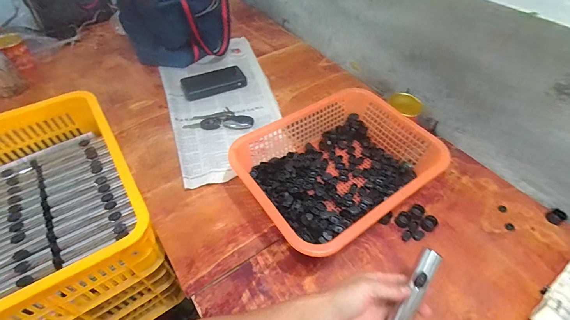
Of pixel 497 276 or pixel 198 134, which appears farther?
pixel 198 134

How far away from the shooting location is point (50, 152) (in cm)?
65.1

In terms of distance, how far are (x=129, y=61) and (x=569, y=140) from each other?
99.6 centimetres

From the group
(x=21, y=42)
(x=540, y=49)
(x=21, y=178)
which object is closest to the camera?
(x=540, y=49)

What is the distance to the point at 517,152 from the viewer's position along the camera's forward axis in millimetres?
550

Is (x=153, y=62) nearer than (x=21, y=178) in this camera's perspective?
No

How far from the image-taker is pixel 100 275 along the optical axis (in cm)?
45.0

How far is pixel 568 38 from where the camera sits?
425 mm

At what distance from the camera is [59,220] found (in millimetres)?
548

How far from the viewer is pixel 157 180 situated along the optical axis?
0.57 m

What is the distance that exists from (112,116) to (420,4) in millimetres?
692

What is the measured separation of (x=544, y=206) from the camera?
0.55 m

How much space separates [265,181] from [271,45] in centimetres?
52.7

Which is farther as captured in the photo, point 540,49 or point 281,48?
point 281,48

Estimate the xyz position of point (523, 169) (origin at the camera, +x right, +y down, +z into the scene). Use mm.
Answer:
(447, 17, 552)

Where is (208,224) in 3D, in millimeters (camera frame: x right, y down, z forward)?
(-133, 112, 513)

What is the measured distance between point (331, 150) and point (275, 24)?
578 millimetres

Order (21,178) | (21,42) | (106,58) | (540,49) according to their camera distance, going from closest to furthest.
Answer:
(540,49) → (21,178) → (21,42) → (106,58)

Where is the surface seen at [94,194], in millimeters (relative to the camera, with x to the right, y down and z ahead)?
(-381, 68, 591)

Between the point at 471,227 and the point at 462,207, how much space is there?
4.2 cm

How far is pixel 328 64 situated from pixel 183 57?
405 mm

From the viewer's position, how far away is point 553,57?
0.45 m

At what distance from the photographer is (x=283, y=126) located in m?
0.56
